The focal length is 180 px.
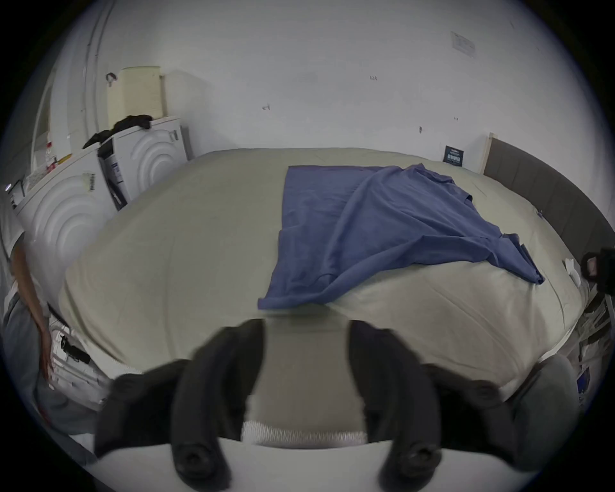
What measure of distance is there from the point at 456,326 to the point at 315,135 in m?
1.15

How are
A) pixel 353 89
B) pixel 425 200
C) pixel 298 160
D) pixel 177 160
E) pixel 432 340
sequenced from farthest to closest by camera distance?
1. pixel 177 160
2. pixel 353 89
3. pixel 298 160
4. pixel 425 200
5. pixel 432 340

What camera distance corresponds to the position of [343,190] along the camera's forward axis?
16.51 inches

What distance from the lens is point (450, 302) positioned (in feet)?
0.62

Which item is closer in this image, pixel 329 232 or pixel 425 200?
pixel 329 232

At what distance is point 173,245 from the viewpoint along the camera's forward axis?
29.0 centimetres

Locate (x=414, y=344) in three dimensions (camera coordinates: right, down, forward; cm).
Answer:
(11.6, 10.6, 15.7)

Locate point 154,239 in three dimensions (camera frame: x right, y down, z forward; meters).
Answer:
(-0.338, -0.017, 0.309)

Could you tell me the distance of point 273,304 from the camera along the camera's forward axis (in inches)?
7.87

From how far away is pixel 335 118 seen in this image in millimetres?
909

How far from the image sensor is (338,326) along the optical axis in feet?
0.60

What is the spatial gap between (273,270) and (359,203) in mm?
229

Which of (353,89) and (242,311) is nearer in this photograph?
(242,311)

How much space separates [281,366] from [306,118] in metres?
1.18

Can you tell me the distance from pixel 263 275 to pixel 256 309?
0.05m

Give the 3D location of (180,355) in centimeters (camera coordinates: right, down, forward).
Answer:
(-14.3, 12.2, 14.7)

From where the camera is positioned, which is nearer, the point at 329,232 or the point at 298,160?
the point at 329,232

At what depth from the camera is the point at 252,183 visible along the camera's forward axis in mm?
491

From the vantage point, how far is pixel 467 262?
24.0cm

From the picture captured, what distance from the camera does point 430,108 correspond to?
0.75m

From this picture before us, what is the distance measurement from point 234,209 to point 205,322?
0.27 meters

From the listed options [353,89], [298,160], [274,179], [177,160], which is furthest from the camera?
[177,160]

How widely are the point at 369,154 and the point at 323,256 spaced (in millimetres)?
776
